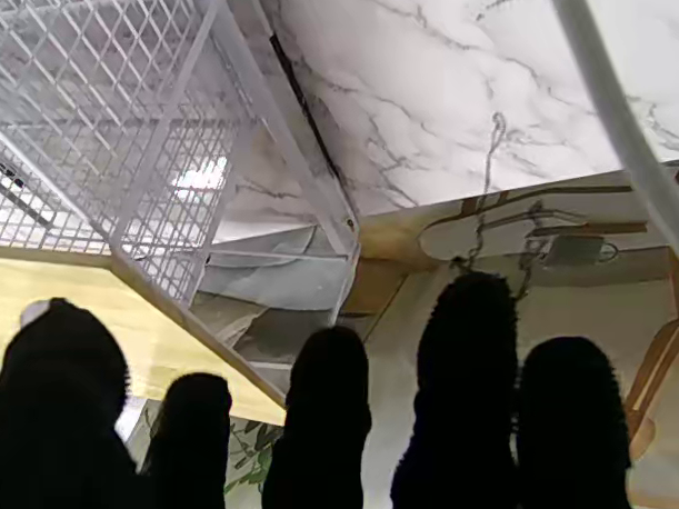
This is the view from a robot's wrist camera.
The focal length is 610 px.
the surface at (x=277, y=293) distance to camera ... 0.965 meters
the surface at (x=301, y=305) / the surface at (x=278, y=189) distance ... 0.431 meters
depth at the surface at (x=380, y=66) ... 0.370 meters
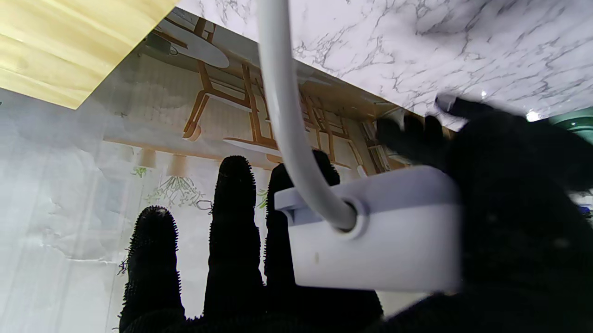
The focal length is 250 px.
the surface at (x=447, y=40) distance to camera ... 0.405 meters
the surface at (x=44, y=229) / the surface at (x=161, y=181) distance ... 0.185 meters
depth at the surface at (x=19, y=70) ... 0.216 meters
